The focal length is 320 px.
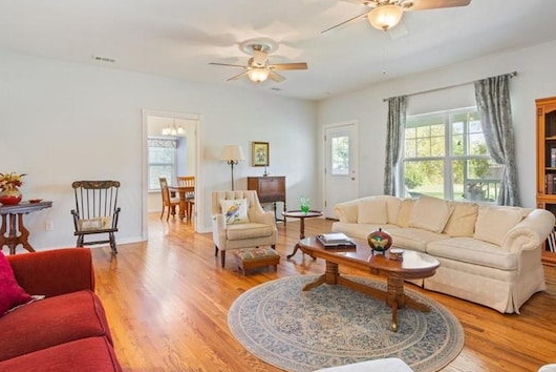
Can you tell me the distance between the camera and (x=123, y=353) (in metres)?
2.14

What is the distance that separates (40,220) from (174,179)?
4848 mm

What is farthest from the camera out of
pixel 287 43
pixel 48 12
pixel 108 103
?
pixel 108 103

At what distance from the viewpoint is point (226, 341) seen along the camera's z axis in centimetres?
228

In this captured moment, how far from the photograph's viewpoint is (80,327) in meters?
1.51

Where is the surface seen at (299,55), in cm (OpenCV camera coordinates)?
(30, -181, 437)

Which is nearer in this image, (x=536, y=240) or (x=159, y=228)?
(x=536, y=240)

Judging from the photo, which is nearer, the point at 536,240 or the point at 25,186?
the point at 536,240

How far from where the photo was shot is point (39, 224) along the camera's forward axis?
15.2 ft

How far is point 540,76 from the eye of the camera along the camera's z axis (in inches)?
157

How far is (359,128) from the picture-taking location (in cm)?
643

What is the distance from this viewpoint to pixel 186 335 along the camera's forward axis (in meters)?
2.36

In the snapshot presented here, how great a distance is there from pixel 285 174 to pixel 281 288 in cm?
409

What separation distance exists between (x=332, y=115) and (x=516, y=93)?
355 centimetres

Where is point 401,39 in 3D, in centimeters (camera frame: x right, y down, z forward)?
(150, -178, 379)

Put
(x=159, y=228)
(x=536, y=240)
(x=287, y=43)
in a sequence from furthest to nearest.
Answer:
(x=159, y=228), (x=287, y=43), (x=536, y=240)

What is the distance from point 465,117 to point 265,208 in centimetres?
398

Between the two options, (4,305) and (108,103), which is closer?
(4,305)

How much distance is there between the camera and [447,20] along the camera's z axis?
3.28 meters

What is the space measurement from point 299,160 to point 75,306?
19.3 feet

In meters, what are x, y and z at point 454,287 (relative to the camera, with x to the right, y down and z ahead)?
(1.61, 0.92, 2.92)

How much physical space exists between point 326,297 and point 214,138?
13.1ft

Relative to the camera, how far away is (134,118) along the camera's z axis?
5225mm
